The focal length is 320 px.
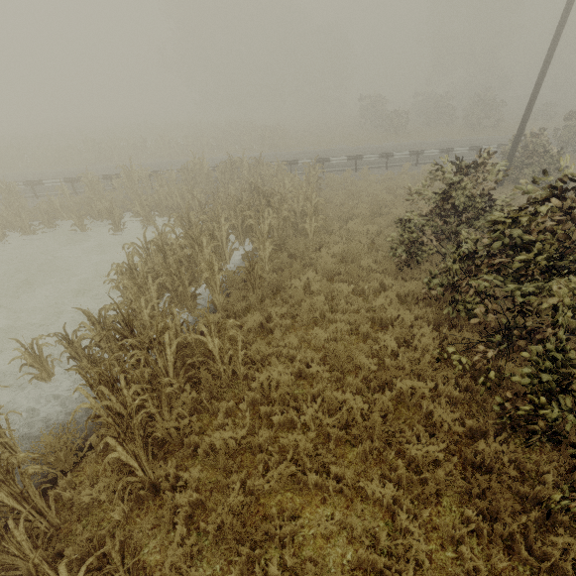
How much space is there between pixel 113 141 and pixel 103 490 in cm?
2784

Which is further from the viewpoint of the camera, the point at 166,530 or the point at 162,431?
the point at 162,431

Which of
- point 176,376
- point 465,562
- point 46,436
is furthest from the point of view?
point 176,376

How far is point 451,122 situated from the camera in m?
33.3

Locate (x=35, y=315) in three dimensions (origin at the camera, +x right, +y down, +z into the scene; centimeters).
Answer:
(-756, 84, 960)

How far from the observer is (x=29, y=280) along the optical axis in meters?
11.6

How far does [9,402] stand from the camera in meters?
6.57

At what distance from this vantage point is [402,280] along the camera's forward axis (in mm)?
9110

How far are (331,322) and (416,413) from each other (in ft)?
9.30

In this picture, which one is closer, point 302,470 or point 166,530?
point 166,530

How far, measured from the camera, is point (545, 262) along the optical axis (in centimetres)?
462

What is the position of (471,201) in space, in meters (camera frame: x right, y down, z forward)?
(4.60, -2.16, 7.91)

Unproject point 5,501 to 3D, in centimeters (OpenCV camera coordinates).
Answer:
(-316, 239, 357)

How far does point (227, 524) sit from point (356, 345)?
4097 mm

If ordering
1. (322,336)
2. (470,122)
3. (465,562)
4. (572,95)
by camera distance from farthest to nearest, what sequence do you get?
(572,95)
(470,122)
(322,336)
(465,562)

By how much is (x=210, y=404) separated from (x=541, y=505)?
5.00 metres

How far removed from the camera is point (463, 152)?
22.1 metres

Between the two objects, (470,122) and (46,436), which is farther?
(470,122)

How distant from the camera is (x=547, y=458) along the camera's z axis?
15.7 ft

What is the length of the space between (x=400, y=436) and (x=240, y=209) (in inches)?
326

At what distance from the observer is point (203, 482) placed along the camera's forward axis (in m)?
4.62

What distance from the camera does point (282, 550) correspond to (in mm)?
4002
